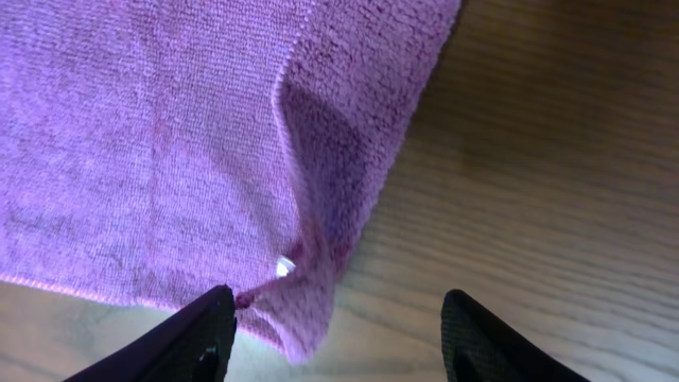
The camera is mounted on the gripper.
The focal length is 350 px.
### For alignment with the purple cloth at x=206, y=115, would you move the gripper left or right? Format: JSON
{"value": "left"}

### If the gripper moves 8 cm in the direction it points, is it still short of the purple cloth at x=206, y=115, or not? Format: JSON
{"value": false}

